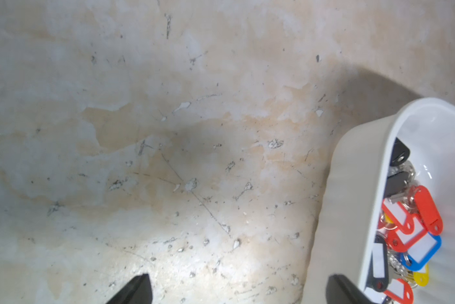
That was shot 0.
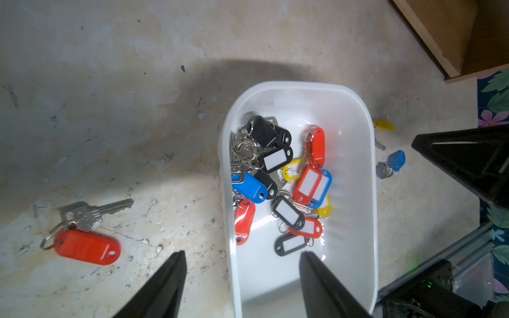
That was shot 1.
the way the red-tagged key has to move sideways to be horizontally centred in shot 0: left.
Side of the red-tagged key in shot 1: left.
